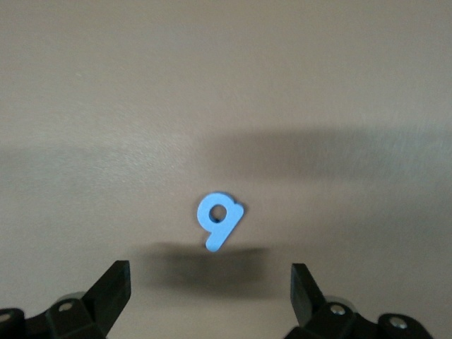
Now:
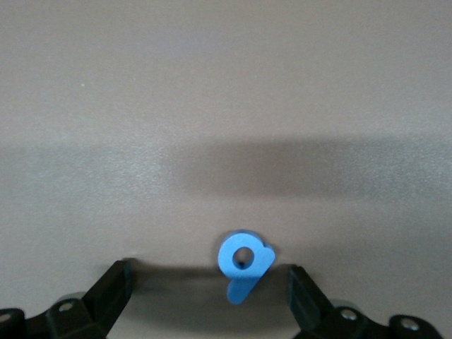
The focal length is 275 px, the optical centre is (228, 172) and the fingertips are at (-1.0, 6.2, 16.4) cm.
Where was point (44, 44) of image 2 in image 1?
[41, 41]
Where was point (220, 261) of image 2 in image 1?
[199, 217]
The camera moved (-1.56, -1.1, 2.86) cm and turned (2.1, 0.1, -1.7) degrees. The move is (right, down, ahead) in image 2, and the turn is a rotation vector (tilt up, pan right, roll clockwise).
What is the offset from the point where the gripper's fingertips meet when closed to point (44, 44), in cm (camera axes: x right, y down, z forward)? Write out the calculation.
Same point in image 1: (41, 41)
Lens distortion: small
Corrected for the turn = (41, 41) rotated by (-2.1, -0.1, 1.7) degrees = (47, 48)
Parallax in y = 48 - 44 = 4 px, too small to triangulate
Depth: about 14.5 cm
Right of the camera: about -9.8 cm
Down from the camera: about -6.9 cm
Offset = (right, down, depth) - fingertips = (-9.8, -6.9, 14.5) - (-1.0, 6.2, 16.4) = (-8.8, -13.1, -1.9) cm
Between the fingers? no
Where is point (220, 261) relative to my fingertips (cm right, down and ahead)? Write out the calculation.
Same point in image 1: (199, 217)
Lens distortion: small
Corrected for the turn = (199, 217) rotated by (-2.1, -0.1, 1.7) degrees = (197, 227)
Parallax in y = 227 - 261 = -34 px
Pixels from centre = 227 - 172 = 55 px
Depth = (focal length * move down - pixels from centre * move ahead) / parallax = (275 * (-1.1) - 55 * 2.86) / (-34) = (-302.5 - 157.3) / (-34) = -459.8 / (-34) = 13.5 cm
Right of the camera = (x - centre x) * depth / focal length = (220 - 228) * 13.5 / 275 = -0.4 cm
Down from the camera = (y - centre y) * depth / focal length = (261 - 172) * 13.5 / 275 = 4.4 cm
Offset = (right, down, depth) - fingertips = (-0.4, 4.4, 13.5) - (-1.0, 6.2, 16.4) = (0.6, -1.8, -2.9) cm
Between the fingers? no
